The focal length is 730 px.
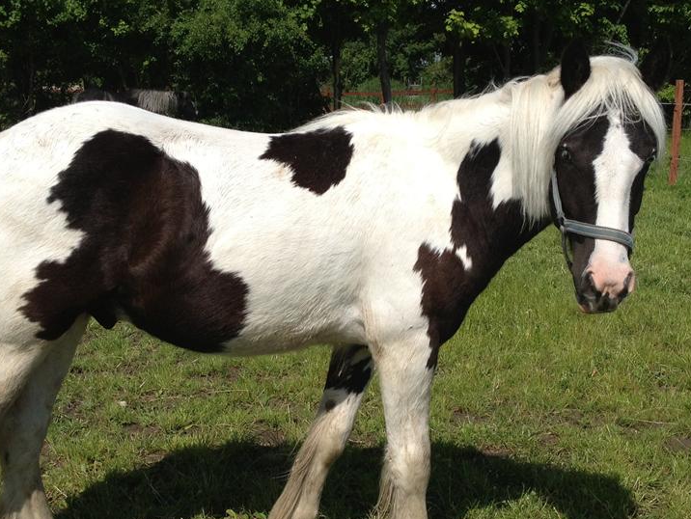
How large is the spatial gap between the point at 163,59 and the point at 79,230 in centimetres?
1752

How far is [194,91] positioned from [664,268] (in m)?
14.0

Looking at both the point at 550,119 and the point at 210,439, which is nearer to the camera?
the point at 550,119

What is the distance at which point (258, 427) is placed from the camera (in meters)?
4.36

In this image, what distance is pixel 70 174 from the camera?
2572 mm

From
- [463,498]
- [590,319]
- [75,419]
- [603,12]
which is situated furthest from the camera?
[603,12]

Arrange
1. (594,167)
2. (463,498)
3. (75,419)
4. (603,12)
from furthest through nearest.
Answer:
1. (603,12)
2. (75,419)
3. (463,498)
4. (594,167)

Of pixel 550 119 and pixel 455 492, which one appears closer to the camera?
pixel 550 119

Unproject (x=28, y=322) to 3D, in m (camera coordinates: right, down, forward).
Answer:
(-1.10, 0.22, 2.55)

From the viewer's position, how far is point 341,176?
112 inches

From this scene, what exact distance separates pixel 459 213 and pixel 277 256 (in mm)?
727

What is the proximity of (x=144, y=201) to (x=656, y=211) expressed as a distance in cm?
902

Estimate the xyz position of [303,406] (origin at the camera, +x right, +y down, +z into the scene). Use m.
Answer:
(-0.27, 0.93, 4.62)

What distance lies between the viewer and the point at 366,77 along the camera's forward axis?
3862 centimetres

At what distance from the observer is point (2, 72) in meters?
17.0

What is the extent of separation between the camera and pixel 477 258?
2836mm

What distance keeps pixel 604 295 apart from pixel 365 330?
902 mm

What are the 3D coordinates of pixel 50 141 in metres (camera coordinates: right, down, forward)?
(-1.04, -0.42, 2.63)

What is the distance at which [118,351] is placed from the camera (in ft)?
17.5

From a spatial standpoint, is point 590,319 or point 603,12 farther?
point 603,12

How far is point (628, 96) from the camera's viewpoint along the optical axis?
2.58 meters

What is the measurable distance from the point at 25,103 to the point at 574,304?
51.2 ft

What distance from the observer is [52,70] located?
60.0ft
